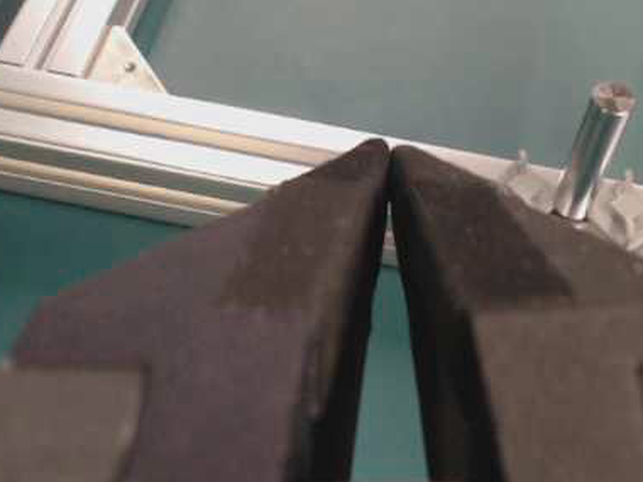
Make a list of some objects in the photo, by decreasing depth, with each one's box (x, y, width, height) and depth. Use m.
triangular corner bracket: [88, 25, 80, 68], 0.378 m
silver metal rod: [553, 83, 83, 139], 0.311 m

